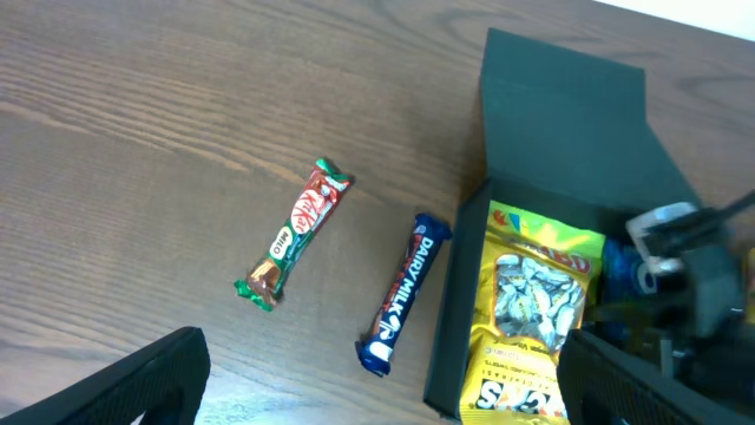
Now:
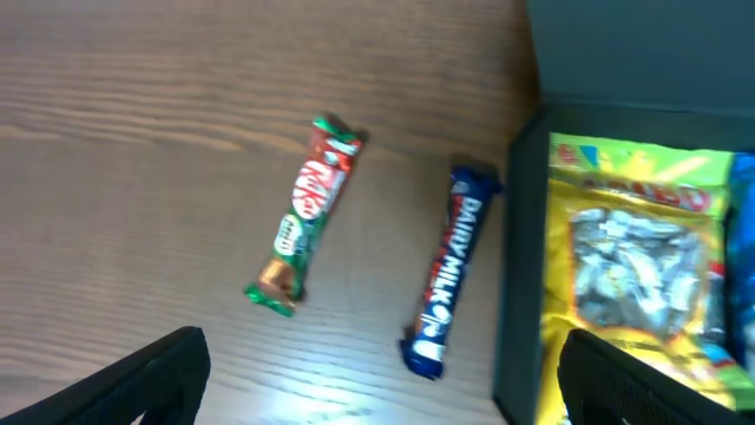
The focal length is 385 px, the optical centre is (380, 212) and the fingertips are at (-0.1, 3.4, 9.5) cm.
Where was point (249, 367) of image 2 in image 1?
[221, 354]
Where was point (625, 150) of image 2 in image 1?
[538, 222]
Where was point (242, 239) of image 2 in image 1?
[235, 243]
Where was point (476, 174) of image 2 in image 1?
[433, 221]
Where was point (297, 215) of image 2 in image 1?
[291, 228]
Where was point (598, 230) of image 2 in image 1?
[515, 270]
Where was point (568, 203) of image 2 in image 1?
[496, 248]
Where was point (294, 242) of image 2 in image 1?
[285, 249]
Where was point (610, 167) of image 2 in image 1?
[527, 232]
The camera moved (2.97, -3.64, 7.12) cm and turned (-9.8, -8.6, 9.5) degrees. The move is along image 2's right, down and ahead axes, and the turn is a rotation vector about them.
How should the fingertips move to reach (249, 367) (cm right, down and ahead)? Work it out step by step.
Same point in image 1: (221, 354)
Lens distortion: small
Without the rotation = (221, 354) rotated by (9.8, 8.6, -9.5) degrees = (309, 296)
Parallax in y = 296 - 367 = -71 px
Pixels from centre = 296 - 212 = 84 px
Depth = (focal length * move down - pixels from centre * move ahead) / parallax = (385 * (-3.64) - 84 * 7.12) / (-71) = (-1401.4 - 598.08) / (-71) = -1999.48 / (-71) = 28.2 cm
Right of the camera ~ -9.7 cm
Down from the camera ~ 11.5 cm
Offset = (right, down, depth) - fingertips = (-9.7, 11.5, 28.2) - (-0.1, 3.4, 9.5) = (-9.6, 8.1, 18.7) cm
Between the fingers? no
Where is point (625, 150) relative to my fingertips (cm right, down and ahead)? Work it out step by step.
Same point in image 1: (538, 222)
Lens distortion: small
Without the rotation = (538, 222) rotated by (9.8, 8.6, -9.5) degrees = (608, 120)
Parallax in y = 120 - 150 = -30 px
Pixels from centre = 120 - 212 = -92 px
Depth = (focal length * move down - pixels from centre * move ahead) / parallax = (385 * (-3.64) - (-92) * 7.12) / (-30) = (-1401.4 - (-655.04)) / (-30) = -746.36 / (-30) = 24.9 cm
Right of the camera ~ 16.1 cm
Down from the camera ~ -4.1 cm
Offset = (right, down, depth) - fingertips = (16.1, -4.1, 24.9) - (-0.1, 3.4, 9.5) = (16.2, -7.5, 15.4) cm
Between the fingers? no
